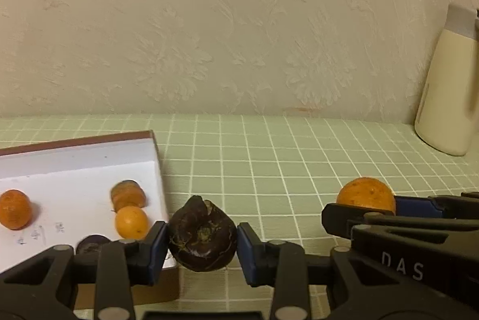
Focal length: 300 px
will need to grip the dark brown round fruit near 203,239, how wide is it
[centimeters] It's about 3.7 cm across.
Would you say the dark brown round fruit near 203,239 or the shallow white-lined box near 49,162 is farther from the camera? The shallow white-lined box is deeper.
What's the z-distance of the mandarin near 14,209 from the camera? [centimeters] The depth is 26.1 cm.
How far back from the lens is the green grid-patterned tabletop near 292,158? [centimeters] 40.3 cm.
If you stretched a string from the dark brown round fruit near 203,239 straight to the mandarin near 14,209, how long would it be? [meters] About 0.229 m.
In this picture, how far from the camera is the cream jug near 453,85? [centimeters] The cream jug near 453,85 sits about 36.9 cm away.
